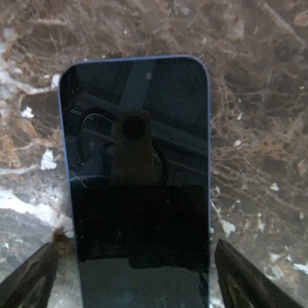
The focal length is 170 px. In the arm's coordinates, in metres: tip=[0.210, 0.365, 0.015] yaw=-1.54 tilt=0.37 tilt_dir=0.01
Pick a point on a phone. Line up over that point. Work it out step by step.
Phone: at (135, 159)
Spot straight below the gripper: (134, 247)
Offset right in the image: about 0.000 m
Offset up in the image: about 0.047 m
Image right, in the arm's axes = (cos(yaw), sin(yaw)) = (cos(-1.54), sin(-1.54)) = (0.031, -1.000)
Image up, in the arm's axes = (-sin(yaw), cos(yaw)) = (1.000, 0.031)
Move = offset right * image right + offset up * image up = 0.000 * (0.031, -1.000) + 0.047 * (1.000, 0.031) = (0.047, 0.001) m
Goal = tip + move = (0.210, 0.365) + (0.047, 0.001) = (0.257, 0.366) m
Length of the move = sqrt(0.047^2 + 0.001^2) = 0.047 m
Lined up before moving (within 0.02 m)? 0.047 >= 0.02, so no
